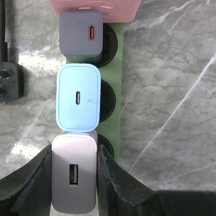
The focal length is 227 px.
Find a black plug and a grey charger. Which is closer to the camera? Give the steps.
Black plug: pixel (2, 83), depth: about 19.8 cm
Grey charger: pixel (80, 37), depth: about 14.4 cm
Comparison: 14.4 < 19.8
Closer to the camera: grey charger
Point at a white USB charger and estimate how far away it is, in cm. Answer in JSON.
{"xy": [74, 173], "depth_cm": 13.2}
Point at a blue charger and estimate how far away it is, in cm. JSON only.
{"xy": [79, 98], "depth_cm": 14.1}
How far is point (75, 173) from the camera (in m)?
0.132
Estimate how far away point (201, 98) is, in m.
0.206
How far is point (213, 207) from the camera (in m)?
0.032
